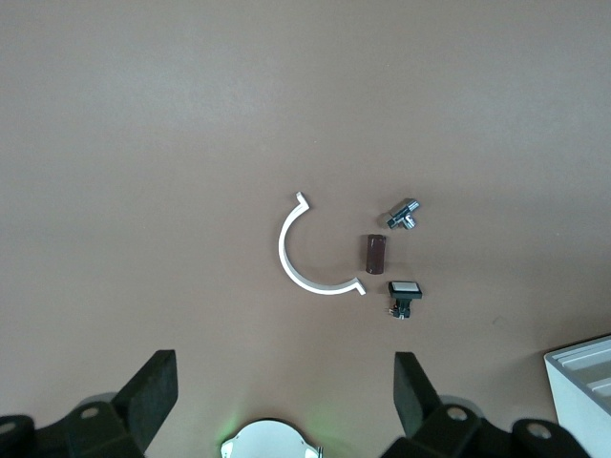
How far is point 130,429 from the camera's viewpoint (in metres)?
0.113

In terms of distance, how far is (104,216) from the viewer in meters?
0.612

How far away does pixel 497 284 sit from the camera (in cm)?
63.1

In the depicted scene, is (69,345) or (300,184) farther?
(69,345)

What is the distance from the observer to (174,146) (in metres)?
0.582

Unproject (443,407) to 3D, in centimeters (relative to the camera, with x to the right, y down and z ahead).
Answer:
(4.1, 5.3, 11.1)

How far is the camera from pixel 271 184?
595mm

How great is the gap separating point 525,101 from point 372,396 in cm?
56.4

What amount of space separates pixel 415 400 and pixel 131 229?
60.1cm

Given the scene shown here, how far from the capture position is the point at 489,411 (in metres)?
0.696

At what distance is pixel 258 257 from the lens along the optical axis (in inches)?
24.64

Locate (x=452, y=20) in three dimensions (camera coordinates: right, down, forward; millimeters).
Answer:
(208, -308, 530)

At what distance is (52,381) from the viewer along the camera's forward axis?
69.5 centimetres

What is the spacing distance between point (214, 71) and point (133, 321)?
17.72 inches

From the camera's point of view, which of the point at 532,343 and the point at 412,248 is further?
the point at 532,343

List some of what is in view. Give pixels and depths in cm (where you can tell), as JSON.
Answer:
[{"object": "small white-capped switch", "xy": [403, 295], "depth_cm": 60.3}, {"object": "brown block", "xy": [374, 252], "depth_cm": 59.6}, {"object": "metal fitting", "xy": [403, 215], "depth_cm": 58.5}, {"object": "white half-ring", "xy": [297, 276]}]

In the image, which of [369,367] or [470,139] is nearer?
[470,139]

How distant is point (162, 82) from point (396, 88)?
354 mm
